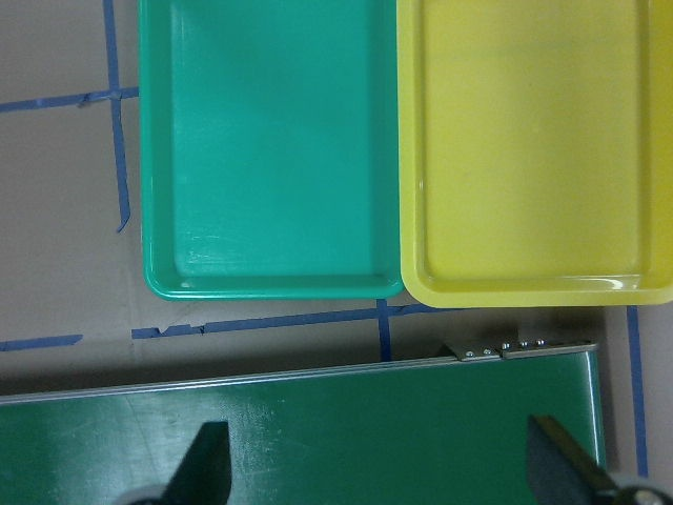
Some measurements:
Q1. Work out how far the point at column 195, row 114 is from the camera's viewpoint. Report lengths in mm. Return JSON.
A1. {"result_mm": 475}

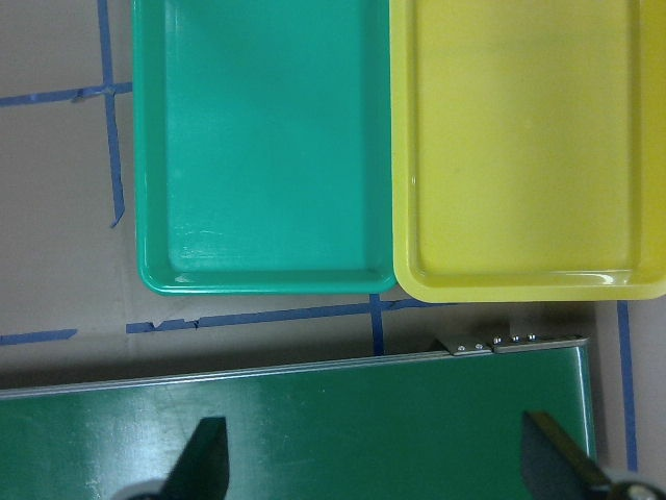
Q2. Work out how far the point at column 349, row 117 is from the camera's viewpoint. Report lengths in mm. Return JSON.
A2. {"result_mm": 466}

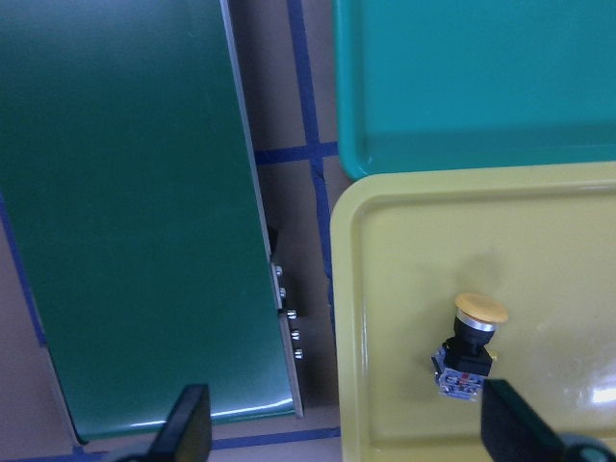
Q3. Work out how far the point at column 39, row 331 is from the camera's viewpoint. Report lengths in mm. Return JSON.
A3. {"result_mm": 361}

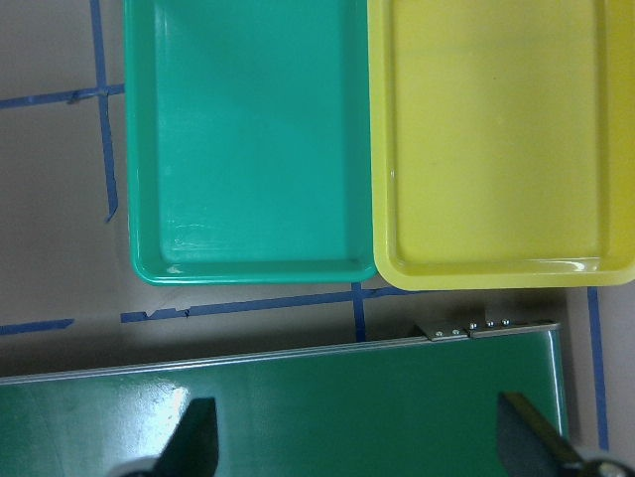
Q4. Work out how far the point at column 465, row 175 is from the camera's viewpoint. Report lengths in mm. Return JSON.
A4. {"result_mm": 465}

